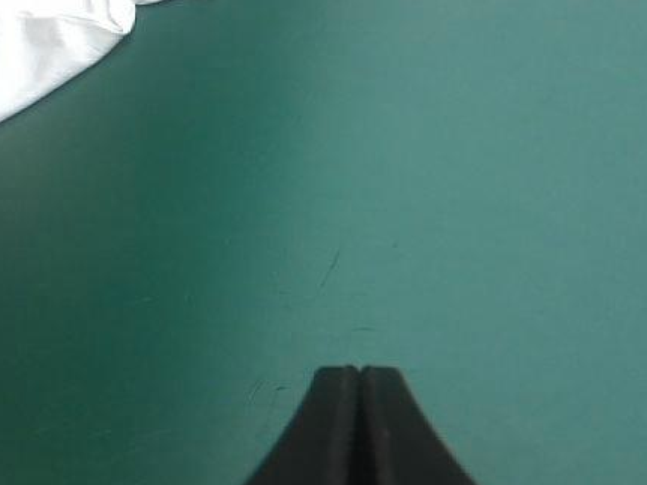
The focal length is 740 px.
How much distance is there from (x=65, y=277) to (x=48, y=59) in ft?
0.54

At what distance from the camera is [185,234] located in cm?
45.4

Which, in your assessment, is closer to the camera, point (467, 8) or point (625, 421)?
point (625, 421)

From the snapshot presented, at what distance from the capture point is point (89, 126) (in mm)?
492

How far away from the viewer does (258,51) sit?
1.678ft

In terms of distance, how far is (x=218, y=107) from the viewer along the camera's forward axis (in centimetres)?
49.4

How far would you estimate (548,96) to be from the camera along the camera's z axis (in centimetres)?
48.4

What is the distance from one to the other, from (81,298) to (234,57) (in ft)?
0.63

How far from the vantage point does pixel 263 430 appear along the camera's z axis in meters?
0.40

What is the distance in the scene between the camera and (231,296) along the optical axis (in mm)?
435

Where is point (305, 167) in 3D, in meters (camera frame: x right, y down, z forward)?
(-0.011, -0.048, 0.470)

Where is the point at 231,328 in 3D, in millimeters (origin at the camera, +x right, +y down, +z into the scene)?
(-52, 49, 427)

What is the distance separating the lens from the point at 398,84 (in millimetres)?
494

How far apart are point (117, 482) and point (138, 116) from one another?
0.757 feet

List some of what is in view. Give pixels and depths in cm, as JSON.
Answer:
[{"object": "teal-green cover", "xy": [577, 125], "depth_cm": 47.3}]

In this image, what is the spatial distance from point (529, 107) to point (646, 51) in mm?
94

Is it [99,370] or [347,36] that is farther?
[347,36]
